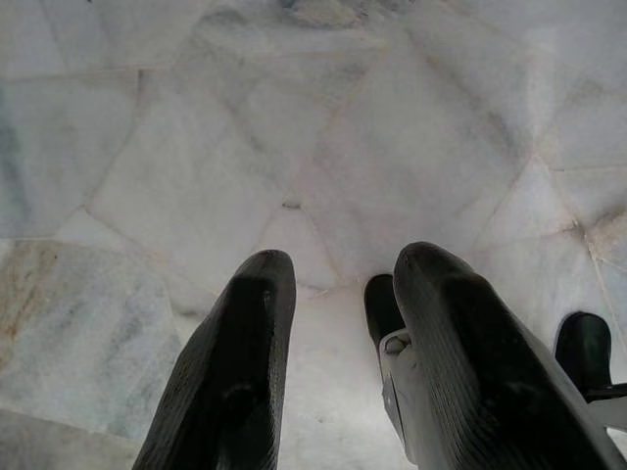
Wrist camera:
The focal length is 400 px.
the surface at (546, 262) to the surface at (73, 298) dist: 82.4 centimeters
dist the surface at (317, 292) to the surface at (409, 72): 41.1 centimeters
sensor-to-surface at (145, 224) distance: 71.8 centimeters
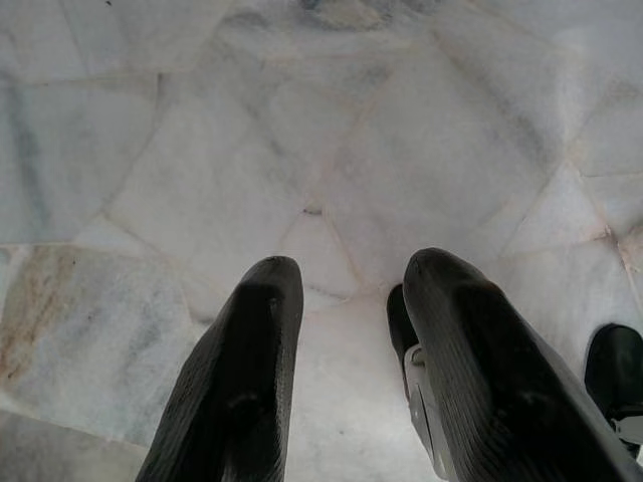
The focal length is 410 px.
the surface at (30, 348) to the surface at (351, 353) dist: 59.3 centimeters
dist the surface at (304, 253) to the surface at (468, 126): 34.4 centimeters
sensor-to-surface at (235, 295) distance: 8.5 centimeters
